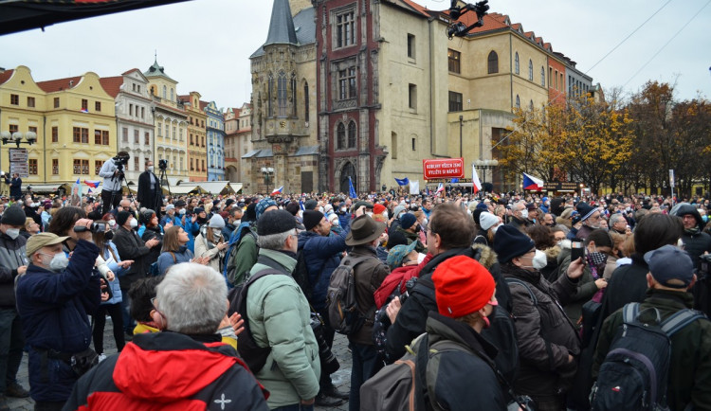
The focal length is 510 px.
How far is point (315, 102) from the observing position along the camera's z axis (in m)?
50.0

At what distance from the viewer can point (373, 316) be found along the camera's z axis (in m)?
4.62

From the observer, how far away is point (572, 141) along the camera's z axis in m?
39.2

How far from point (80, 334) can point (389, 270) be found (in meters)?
2.67

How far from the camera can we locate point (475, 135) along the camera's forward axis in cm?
4806

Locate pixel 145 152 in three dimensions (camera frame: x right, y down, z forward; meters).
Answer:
(-26.26, -6.58, 63.34)

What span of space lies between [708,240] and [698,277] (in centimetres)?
265

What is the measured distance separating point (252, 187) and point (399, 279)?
163 feet

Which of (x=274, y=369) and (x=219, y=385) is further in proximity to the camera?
(x=274, y=369)

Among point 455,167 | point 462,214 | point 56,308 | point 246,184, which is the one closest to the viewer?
point 462,214

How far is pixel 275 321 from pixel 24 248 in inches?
172

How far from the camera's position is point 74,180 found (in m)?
53.9

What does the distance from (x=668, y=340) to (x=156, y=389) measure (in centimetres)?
267

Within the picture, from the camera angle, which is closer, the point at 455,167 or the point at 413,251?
the point at 413,251

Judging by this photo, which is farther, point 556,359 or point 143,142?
point 143,142

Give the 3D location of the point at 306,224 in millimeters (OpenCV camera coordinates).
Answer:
(-580, 231, 6020)

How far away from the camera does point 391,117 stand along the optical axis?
151 feet

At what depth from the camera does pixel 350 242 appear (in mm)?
4875

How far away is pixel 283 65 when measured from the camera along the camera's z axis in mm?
49562

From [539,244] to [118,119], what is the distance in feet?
203

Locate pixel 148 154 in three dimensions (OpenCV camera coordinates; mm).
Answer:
(-26197, -6414, 64062)

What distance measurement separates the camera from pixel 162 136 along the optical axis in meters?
67.6

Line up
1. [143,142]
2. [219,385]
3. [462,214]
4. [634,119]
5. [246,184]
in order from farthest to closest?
[143,142] → [246,184] → [634,119] → [462,214] → [219,385]
